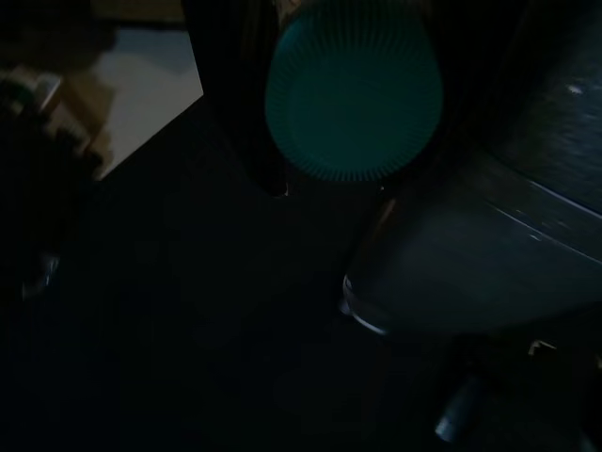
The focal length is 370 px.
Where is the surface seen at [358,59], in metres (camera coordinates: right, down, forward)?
(0.010, -0.030, 0.063)

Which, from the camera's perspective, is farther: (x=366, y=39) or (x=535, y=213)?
(x=535, y=213)

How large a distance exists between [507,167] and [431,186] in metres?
0.02

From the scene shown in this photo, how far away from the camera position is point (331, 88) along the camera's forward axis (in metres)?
0.07

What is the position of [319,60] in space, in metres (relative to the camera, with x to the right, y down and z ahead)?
(0.003, -0.029, 0.063)

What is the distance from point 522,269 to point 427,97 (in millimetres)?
59

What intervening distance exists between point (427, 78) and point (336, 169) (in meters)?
0.02

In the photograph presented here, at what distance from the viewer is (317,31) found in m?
0.06

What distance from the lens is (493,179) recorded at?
0.273 feet

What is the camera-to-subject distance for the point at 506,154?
78mm

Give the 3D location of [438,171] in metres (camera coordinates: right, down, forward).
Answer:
(0.033, -0.014, 0.088)

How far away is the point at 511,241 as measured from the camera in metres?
0.10

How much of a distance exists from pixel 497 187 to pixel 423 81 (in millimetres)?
31

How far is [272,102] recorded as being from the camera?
68 millimetres

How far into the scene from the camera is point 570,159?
72mm

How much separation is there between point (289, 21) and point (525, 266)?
8.6 cm

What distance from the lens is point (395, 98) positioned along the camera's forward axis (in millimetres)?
70

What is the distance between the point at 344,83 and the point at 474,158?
0.04 m

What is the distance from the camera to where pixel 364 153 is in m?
0.08
